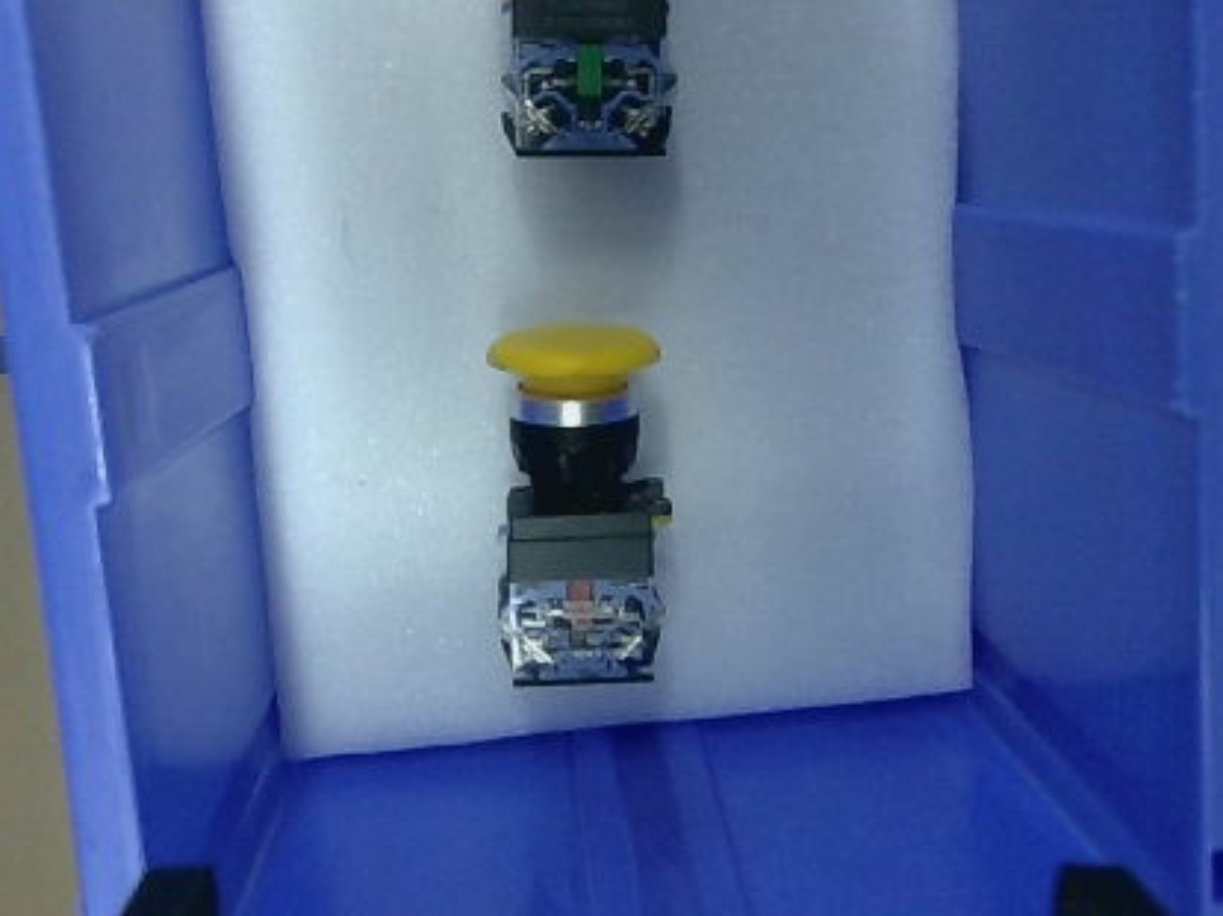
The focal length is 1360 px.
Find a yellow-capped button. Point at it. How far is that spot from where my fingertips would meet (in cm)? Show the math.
Where the fingertips would meet: pixel (646, 891), depth ≈ 16.0 cm
Yellow-capped button: pixel (564, 360), depth ≈ 29.1 cm
Ahead = object depth − fingertip depth = 29.1 − 16.0 = 13.1 cm
Right of the fingertips ≈ -0.8 cm
Down from the fingertips ≈ -6.6 cm
Distance = √(ahead² + right² + down²) = √(13.1² + (-0.8)² + (-6.6)²) = 14.7 cm
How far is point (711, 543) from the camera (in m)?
0.334
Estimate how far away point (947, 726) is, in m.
0.325
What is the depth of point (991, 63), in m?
0.291
